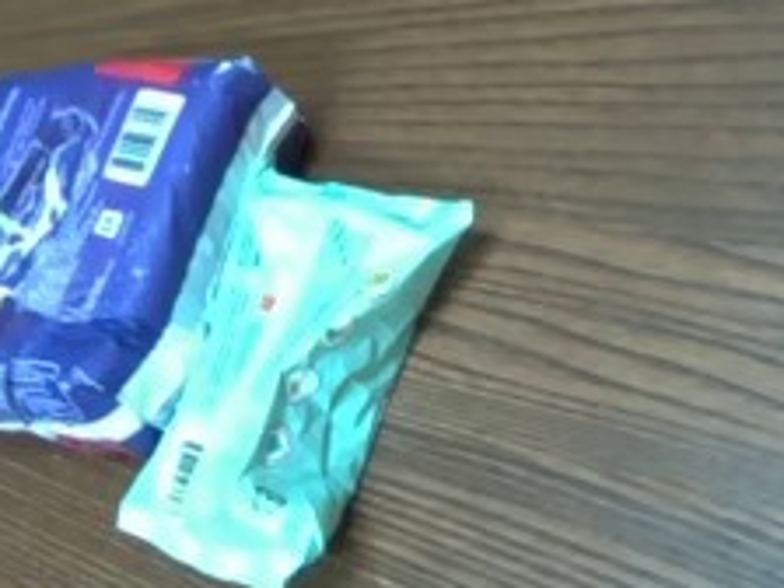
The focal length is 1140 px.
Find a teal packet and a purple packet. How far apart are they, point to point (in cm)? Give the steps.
Teal packet: at (341, 250), depth ≈ 34.1 cm
Purple packet: at (43, 313), depth ≈ 35.3 cm
Difference across the image ≈ 9.5 cm
Depth difference = 35.3 - 34.1 = 1.2 cm
Distance = √(difference across the image² + depth difference²) = √(9.5² + 1.2²) = 9.6 cm
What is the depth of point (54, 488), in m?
0.404
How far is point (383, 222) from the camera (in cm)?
34.2
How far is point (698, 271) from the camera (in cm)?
31.7
